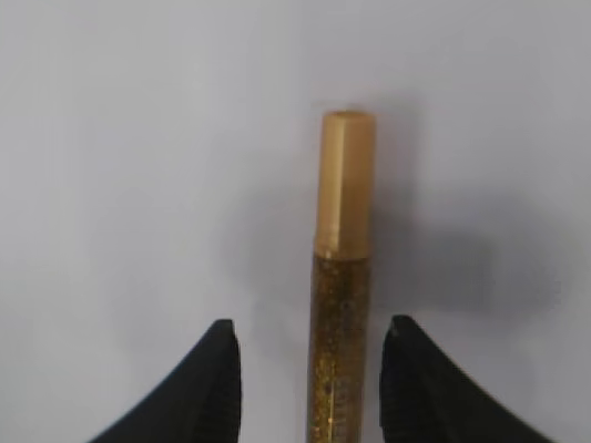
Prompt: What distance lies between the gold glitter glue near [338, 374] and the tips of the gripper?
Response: 1.8 cm

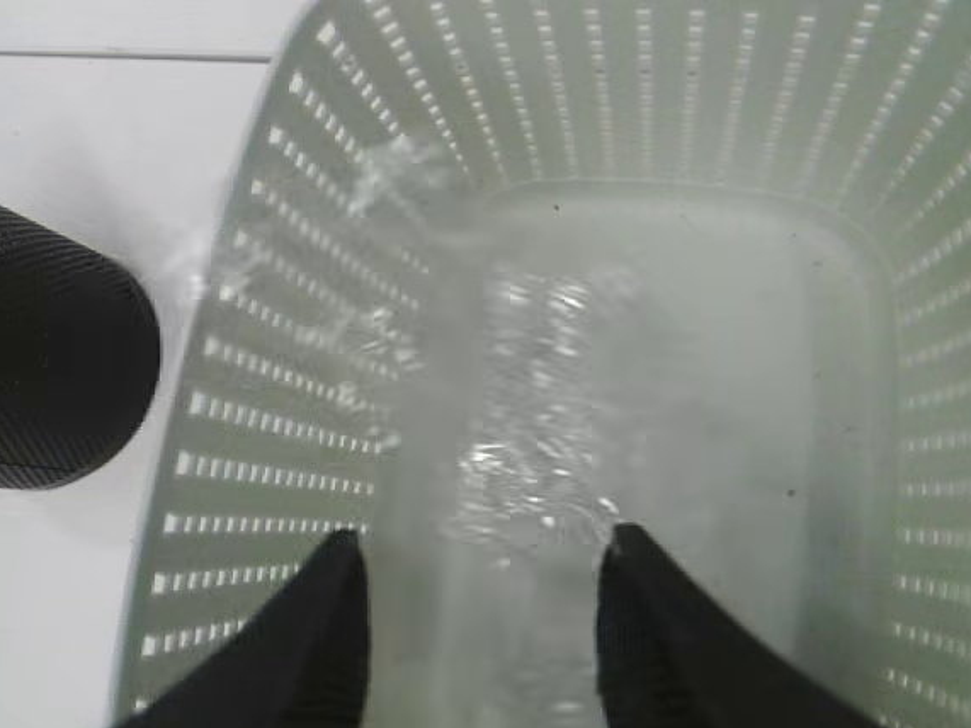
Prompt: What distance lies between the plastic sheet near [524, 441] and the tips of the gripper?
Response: 10.9 cm

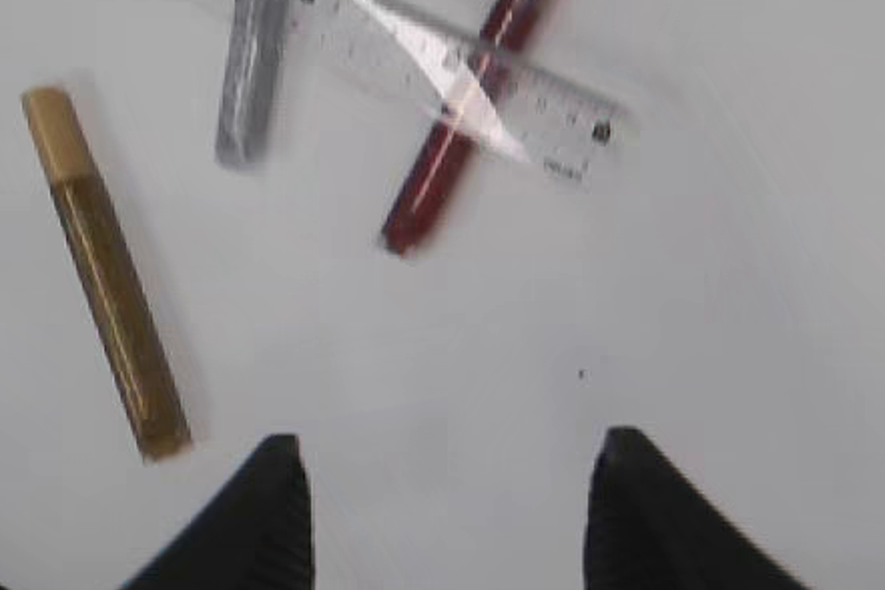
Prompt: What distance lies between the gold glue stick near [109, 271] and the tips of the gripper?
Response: 22.8 cm

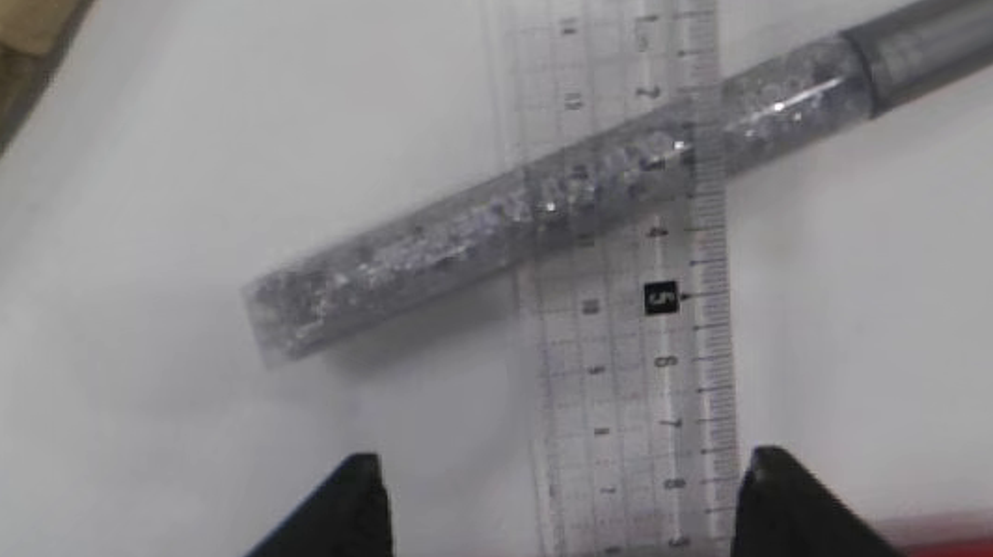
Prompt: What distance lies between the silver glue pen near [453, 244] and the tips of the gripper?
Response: 3.7 cm

